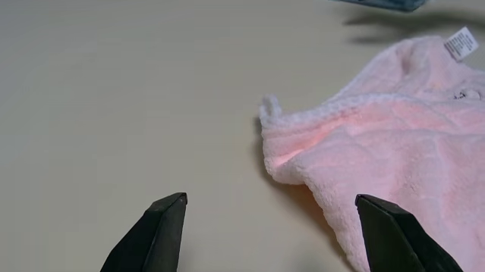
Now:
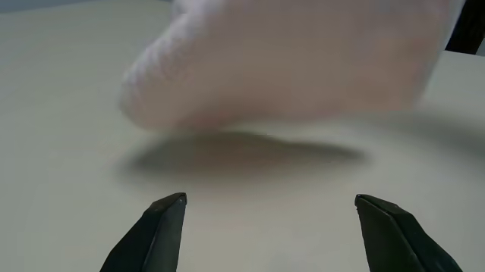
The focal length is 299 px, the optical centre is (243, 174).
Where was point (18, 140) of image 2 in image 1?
[61, 68]
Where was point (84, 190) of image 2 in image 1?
[128, 107]
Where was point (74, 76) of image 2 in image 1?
[103, 10]
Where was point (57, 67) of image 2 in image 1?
[85, 3]
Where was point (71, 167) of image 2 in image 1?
[113, 89]
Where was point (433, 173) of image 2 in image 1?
[474, 89]
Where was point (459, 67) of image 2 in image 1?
out of view
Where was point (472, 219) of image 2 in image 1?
out of view
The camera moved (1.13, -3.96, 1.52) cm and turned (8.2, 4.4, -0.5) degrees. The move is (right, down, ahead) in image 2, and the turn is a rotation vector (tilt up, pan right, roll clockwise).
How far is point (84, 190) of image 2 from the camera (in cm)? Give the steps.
Match in image 1: (128, 107)
Lens distortion: small
Corrected for the turn = (128, 107) rotated by (-8.2, -4.4, 0.5) degrees = (104, 148)
Shift in y = 148 - 190 = -42 px
Pixels from centre = 148 - 174 = -26 px
Depth = (focal length * move down - pixels from centre * move ahead) / shift = (299 * (-3.96) - (-26) * 1.52) / (-42) = (-1184.04 - (-39.52)) / (-42) = -1144.52 / (-42) = 27.3 cm
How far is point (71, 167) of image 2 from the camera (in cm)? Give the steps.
Match in image 1: (113, 89)
Lens distortion: small
Corrected for the turn = (113, 89) rotated by (-8.2, -4.4, 0.5) degrees = (90, 130)
Shift in y = 130 - 167 = -37 px
Pixels from centre = 130 - 174 = -44 px
Depth = (focal length * move down - pixels from centre * move ahead) / shift = (299 * (-3.96) - (-44) * 1.52) / (-37) = (-1184.04 - (-66.88)) / (-37) = -1117.16 / (-37) = 30.2 cm
